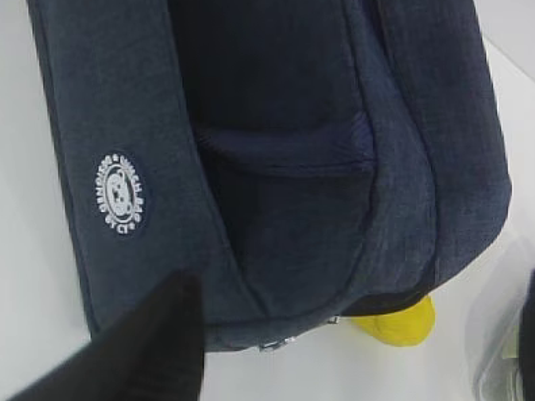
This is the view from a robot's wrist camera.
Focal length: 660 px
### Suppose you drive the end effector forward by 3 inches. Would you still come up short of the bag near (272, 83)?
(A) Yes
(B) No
A

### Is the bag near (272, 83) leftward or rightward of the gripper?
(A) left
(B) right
A

